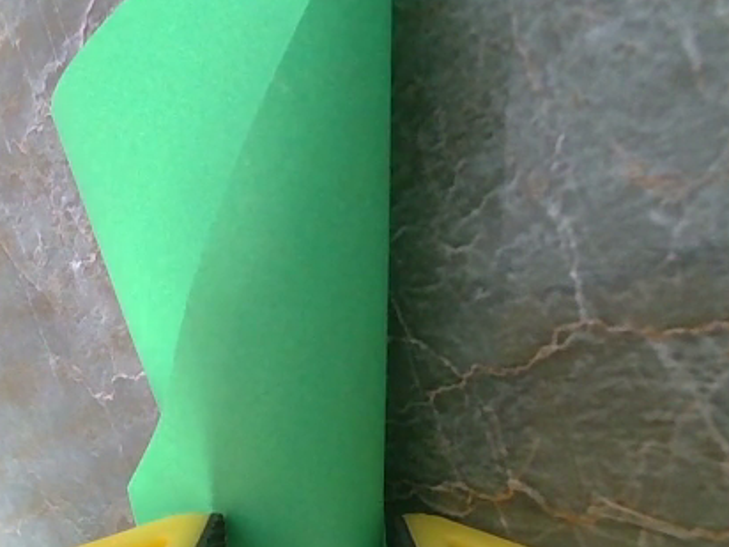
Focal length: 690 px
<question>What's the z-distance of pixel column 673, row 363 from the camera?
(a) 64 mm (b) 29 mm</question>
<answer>(a) 64 mm</answer>
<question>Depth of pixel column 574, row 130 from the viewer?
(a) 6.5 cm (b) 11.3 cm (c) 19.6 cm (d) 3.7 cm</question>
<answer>(a) 6.5 cm</answer>
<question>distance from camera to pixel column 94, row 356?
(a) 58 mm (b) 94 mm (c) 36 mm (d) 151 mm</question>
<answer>(d) 151 mm</answer>
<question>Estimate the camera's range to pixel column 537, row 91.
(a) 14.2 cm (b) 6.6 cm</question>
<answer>(b) 6.6 cm</answer>
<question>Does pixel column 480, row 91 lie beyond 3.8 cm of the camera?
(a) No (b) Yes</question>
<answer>(b) Yes</answer>
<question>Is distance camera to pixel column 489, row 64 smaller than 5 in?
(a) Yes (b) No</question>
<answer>(a) Yes</answer>
